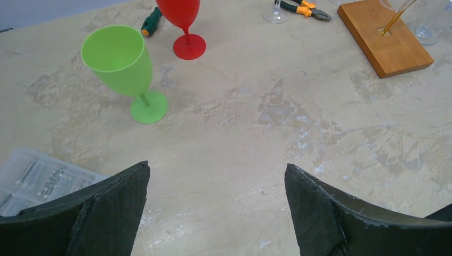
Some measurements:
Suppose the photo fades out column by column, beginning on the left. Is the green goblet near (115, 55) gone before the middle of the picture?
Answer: yes
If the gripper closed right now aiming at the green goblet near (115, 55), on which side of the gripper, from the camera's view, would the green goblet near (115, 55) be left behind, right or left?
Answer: left
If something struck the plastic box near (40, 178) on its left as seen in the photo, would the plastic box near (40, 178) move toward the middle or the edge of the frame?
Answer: the middle
